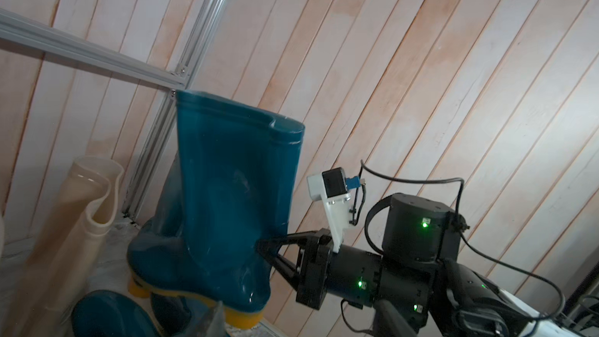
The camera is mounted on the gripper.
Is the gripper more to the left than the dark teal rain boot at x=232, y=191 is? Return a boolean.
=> false
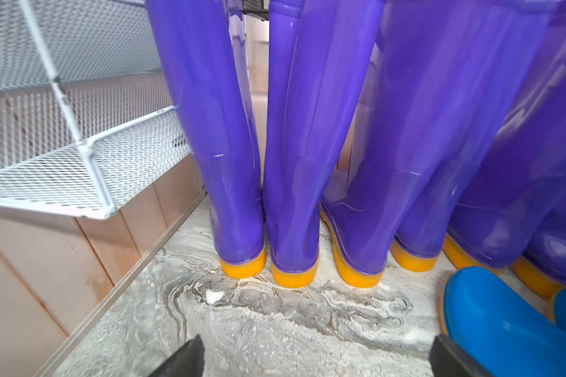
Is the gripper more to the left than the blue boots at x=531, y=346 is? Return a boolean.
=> true
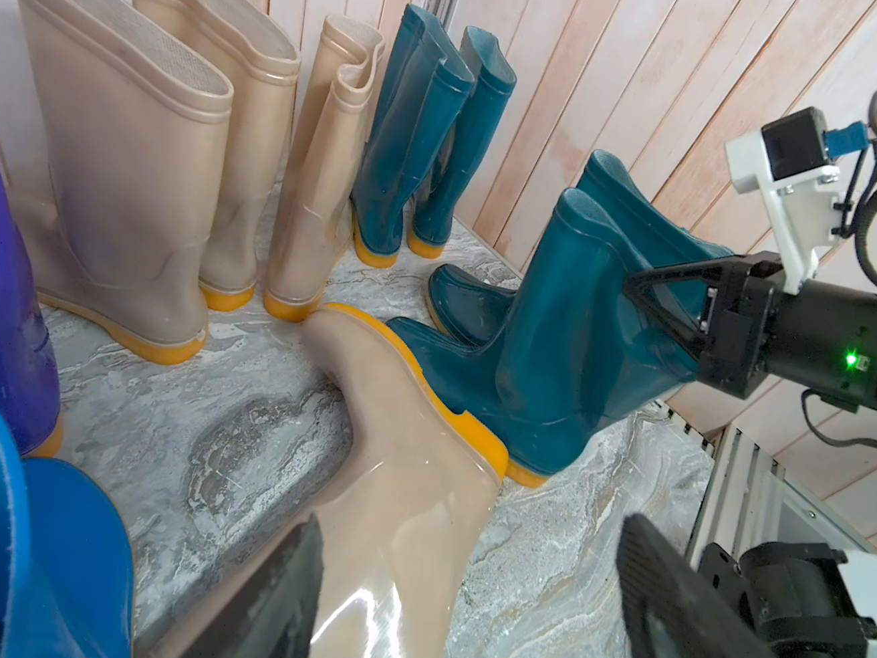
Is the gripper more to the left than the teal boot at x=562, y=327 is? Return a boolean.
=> true
